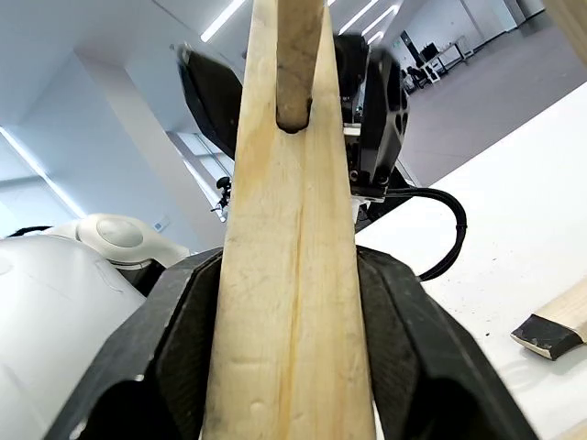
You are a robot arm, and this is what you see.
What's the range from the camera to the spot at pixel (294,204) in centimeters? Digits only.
8.7
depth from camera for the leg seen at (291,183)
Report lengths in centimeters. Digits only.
9.1
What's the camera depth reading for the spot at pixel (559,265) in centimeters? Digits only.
27.3
